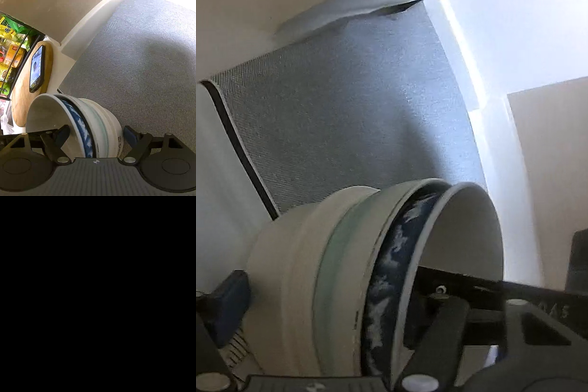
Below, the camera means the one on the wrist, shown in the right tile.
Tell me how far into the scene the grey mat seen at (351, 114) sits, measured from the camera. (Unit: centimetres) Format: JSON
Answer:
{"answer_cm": 27.3}
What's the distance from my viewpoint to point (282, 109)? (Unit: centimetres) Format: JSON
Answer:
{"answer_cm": 21.1}
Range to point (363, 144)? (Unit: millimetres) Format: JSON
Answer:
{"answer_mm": 281}
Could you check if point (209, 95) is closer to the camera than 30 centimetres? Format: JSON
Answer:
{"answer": true}
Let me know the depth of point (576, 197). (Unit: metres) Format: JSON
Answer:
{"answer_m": 0.623}
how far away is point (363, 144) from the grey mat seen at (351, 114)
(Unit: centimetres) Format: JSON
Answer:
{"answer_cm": 2.6}
